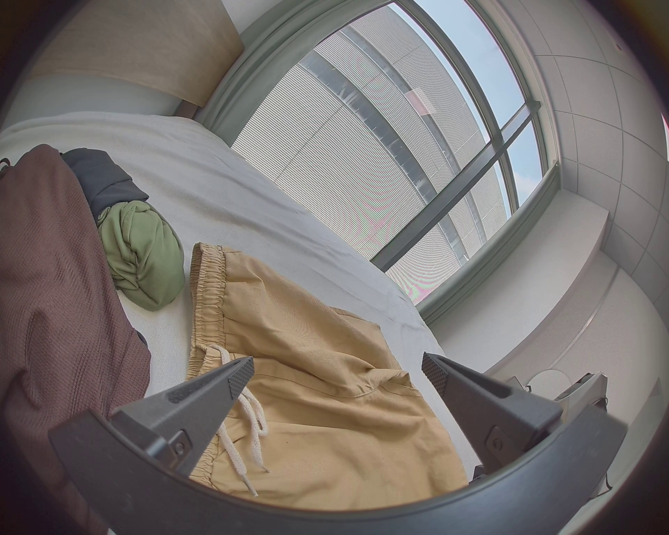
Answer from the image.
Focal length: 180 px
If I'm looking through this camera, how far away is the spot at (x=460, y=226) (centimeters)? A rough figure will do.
141 cm
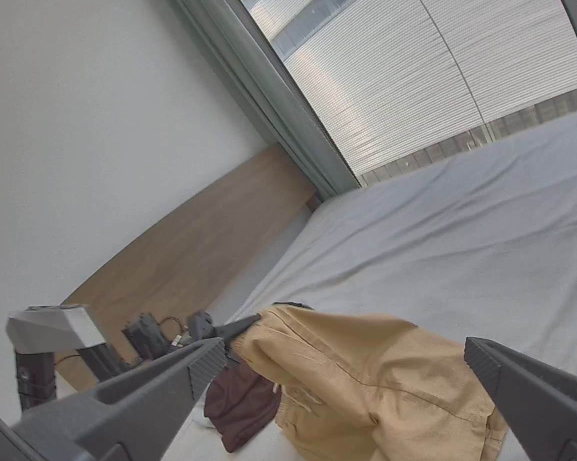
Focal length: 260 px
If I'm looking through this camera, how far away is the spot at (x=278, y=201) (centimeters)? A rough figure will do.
142 cm
